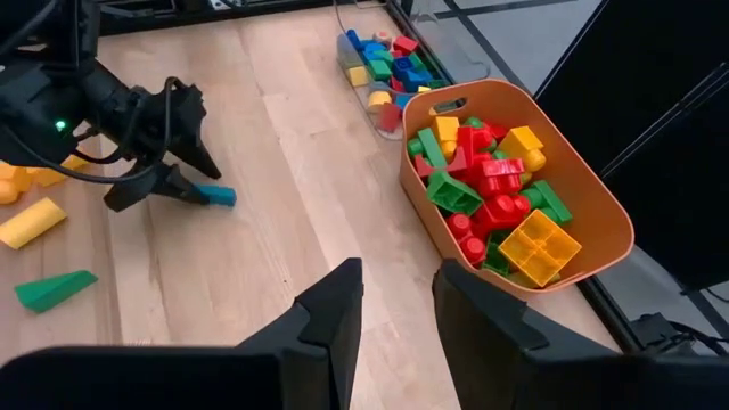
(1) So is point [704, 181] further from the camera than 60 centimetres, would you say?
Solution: Yes
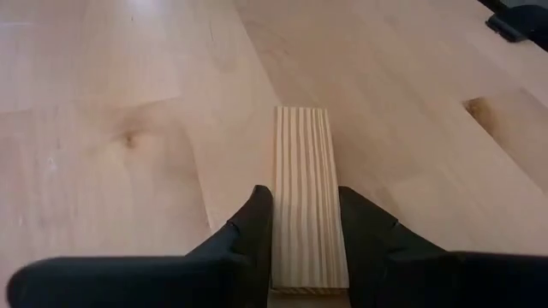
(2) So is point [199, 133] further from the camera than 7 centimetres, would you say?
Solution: Yes
